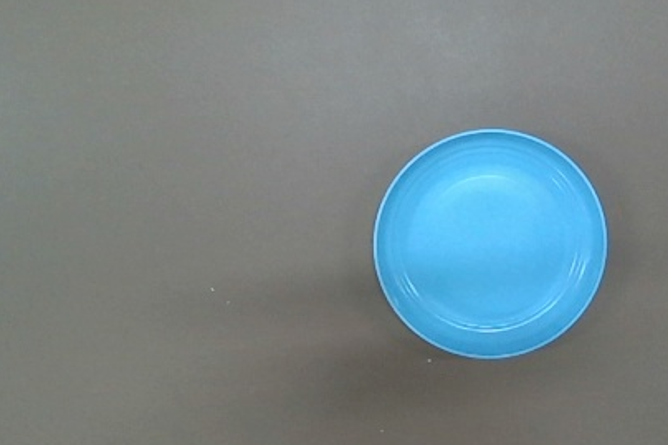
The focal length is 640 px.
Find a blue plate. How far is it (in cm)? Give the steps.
Location: (491, 234)
Edge pixels: (374, 244), (605, 244)
Size in the image = 605 - 374 = 231 px
True size: about 19.6 cm
Depth = focal length * true size / size in the image = 640 * 19.6 / 231 = 54.3 cm
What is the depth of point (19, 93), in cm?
55.1
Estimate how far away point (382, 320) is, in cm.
57.6
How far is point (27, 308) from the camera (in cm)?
57.7
